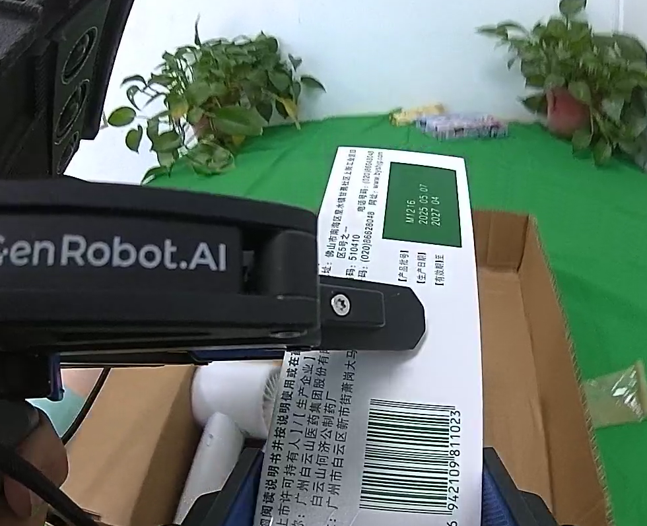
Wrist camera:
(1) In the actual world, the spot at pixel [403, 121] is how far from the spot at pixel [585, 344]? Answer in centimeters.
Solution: 81.3 cm
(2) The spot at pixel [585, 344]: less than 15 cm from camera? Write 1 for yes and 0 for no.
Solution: 0
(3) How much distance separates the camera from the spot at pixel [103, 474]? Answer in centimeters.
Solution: 23.1 cm
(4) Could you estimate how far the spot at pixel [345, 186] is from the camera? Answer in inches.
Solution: 7.1 in
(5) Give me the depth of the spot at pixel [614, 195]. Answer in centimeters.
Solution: 63.0 cm
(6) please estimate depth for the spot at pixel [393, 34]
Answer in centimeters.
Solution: 94.7 cm
